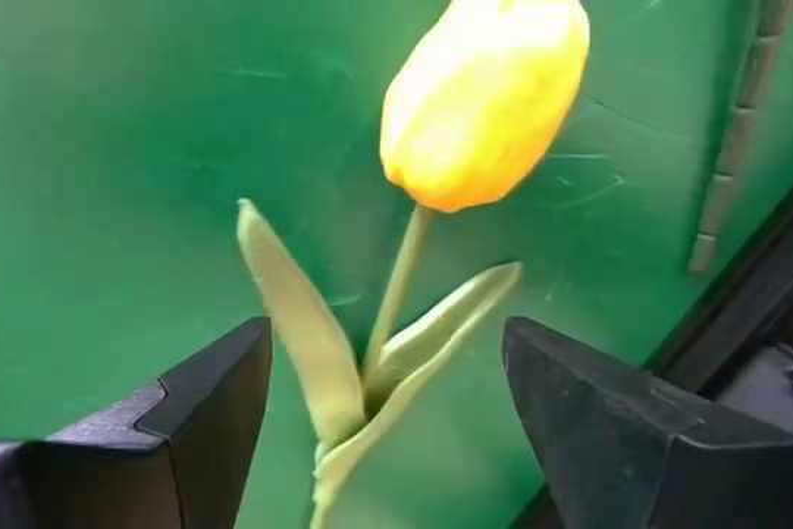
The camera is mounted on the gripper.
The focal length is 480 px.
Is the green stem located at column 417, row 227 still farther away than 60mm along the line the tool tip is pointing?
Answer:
no
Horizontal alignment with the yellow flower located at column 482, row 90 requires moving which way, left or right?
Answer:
right
